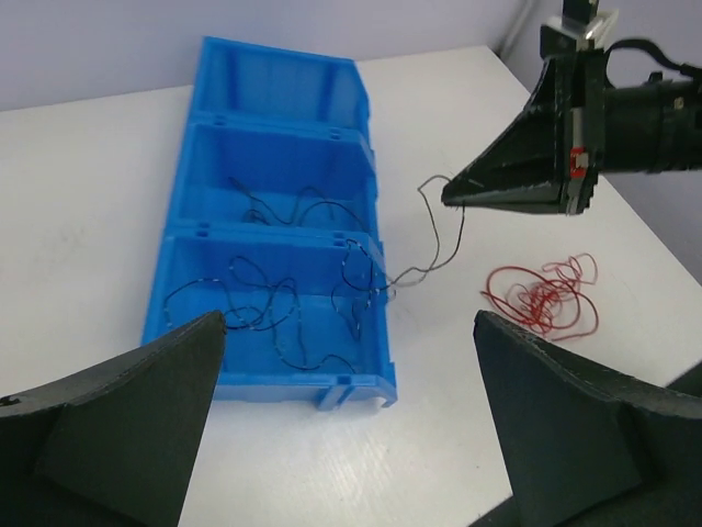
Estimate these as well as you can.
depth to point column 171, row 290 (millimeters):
400
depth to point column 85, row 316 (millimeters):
463
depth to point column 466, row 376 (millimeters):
519
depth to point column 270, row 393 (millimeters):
418
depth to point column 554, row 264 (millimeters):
634
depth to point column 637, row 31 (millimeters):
697
